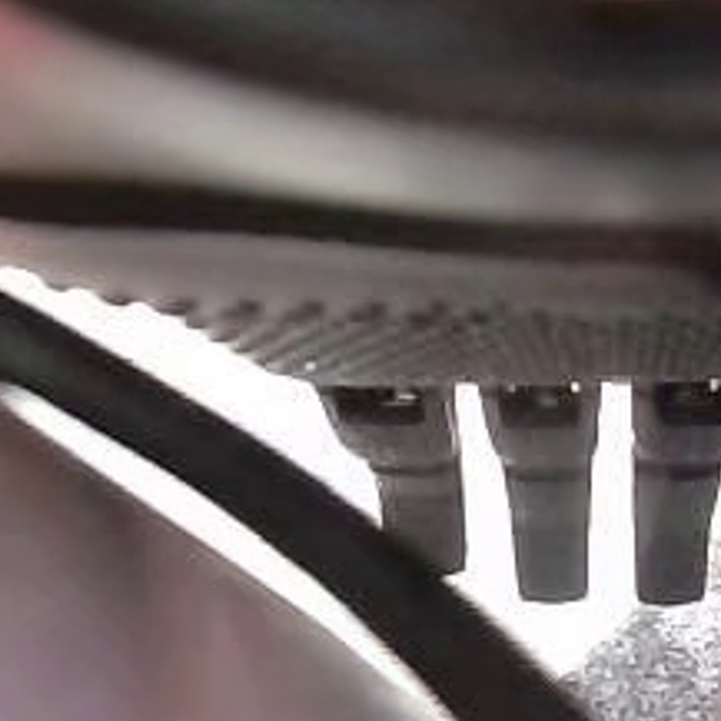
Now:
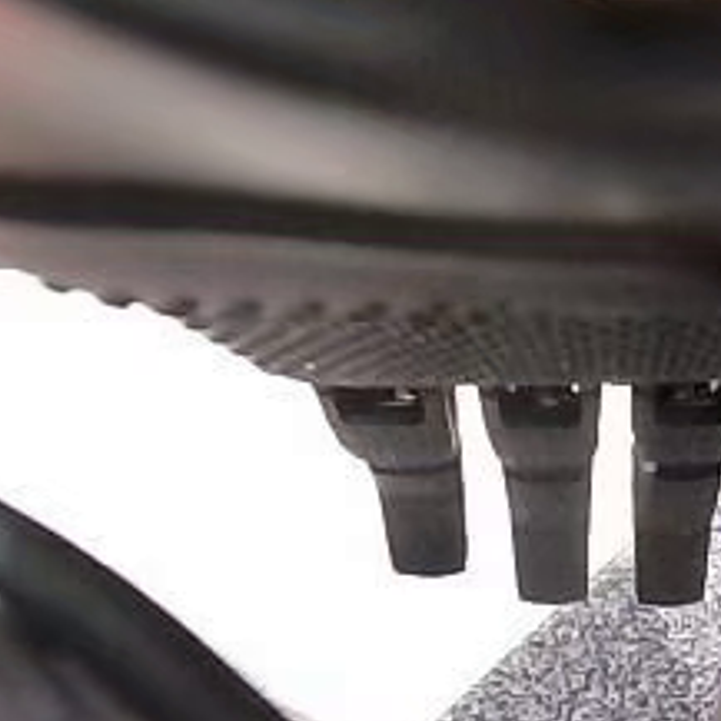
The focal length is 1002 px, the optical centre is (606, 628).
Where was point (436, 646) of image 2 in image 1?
hidden
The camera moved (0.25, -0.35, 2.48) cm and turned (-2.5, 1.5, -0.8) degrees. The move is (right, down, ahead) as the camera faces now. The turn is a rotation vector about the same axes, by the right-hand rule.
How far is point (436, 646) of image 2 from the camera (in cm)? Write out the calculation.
Match in image 1: hidden, so can't triangulate
Depth by eye ~ 48.4 cm
